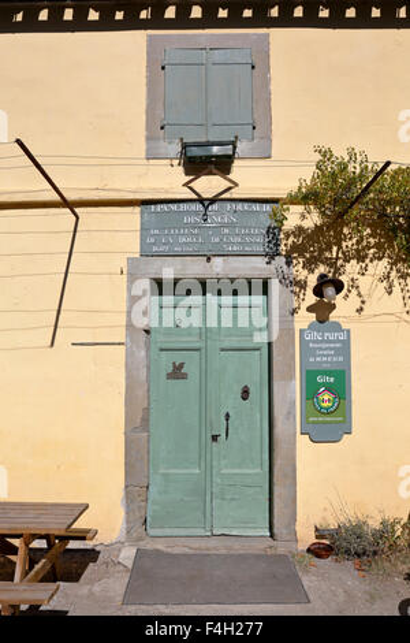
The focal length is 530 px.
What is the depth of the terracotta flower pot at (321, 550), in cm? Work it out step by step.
Opposite edges: (306, 548), (333, 551)
Actual size ≈ 25.9 cm
Size in pixels = √((333 − 306)² + (551 − 548)²) = 27 px
Distance from the camera = focal length × actual size / size in pixels = 530 × 25.9 / 27 = 508.4 cm
